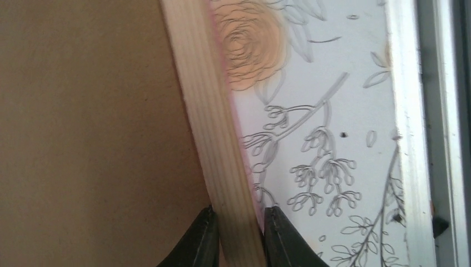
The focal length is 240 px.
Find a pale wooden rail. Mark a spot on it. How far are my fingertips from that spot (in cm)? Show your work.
Where the fingertips would meet: at (241, 219), depth: about 9.5 cm
Pale wooden rail: at (214, 128), depth: about 9.9 cm
Forward = object depth - fingertip depth = 9.9 - 9.5 = 0.4 cm
Right of the fingertips: about -1.1 cm
Down from the fingertips: about -3.6 cm
Total distance = sqrt(forward^2 + right^2 + down^2) = sqrt(0.4^2 + (-1.1)^2 + (-3.6)^2) = 3.8 cm
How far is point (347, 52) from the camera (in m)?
0.097
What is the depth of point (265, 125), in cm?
10.4
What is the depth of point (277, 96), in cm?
10.2
